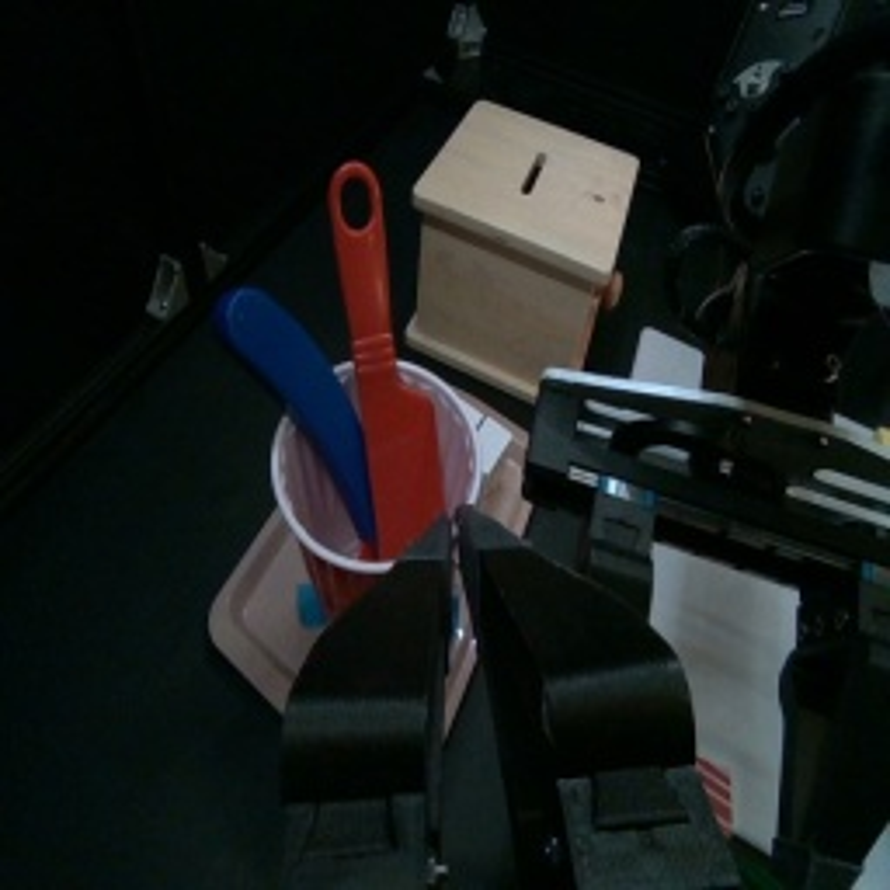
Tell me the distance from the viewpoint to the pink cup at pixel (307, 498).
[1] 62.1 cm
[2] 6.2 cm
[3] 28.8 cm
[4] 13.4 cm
3
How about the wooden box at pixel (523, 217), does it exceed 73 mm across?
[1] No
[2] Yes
2
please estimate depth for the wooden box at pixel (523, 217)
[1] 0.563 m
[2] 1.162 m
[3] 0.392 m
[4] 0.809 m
3
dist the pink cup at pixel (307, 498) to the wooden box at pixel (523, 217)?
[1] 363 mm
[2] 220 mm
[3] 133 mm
2
